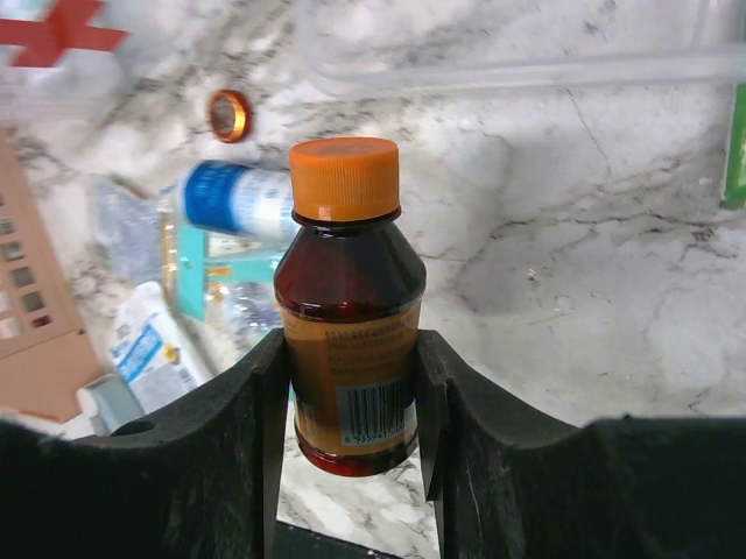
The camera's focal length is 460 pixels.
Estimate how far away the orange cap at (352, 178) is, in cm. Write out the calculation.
Actual size: about 2.6 cm
Edge pixels: (292, 180), (398, 178)
Size in the image = sqrt((398 - 292)^2 + (180 - 178)^2) = 106 px
Depth = focal length * actual size / size in the image = 460 * 2.6 / 106 = 11.3 cm
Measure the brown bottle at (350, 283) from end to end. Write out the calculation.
Actual size: about 9.9 cm
Edge pixels: (350, 138), (350, 475)
Size in the image = 475 - 138 = 337 px
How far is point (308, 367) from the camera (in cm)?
12.8
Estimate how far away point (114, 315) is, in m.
0.35
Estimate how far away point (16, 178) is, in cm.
35.1
